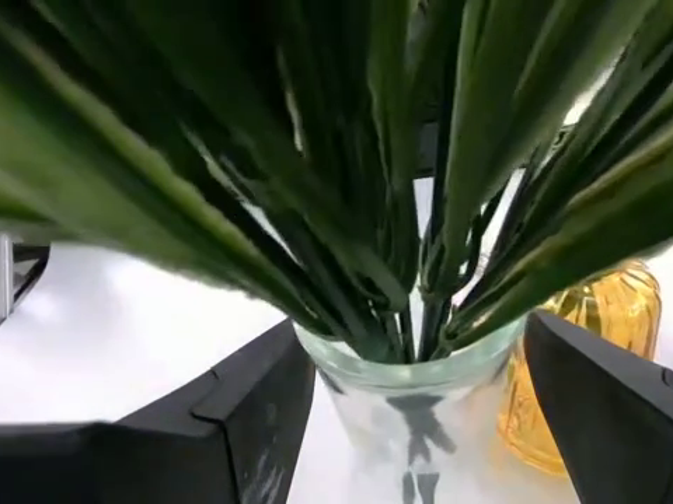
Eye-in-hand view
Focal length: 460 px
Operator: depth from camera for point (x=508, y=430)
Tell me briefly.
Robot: The camera sees point (x=508, y=430) at a depth of 196 millimetres.
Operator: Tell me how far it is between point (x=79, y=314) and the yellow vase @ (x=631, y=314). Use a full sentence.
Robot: Going straight from point (x=79, y=314) to the yellow vase @ (x=631, y=314) covers 362 millimetres.
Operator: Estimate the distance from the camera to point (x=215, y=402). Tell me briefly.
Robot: The image puts point (x=215, y=402) at a depth of 65 millimetres.
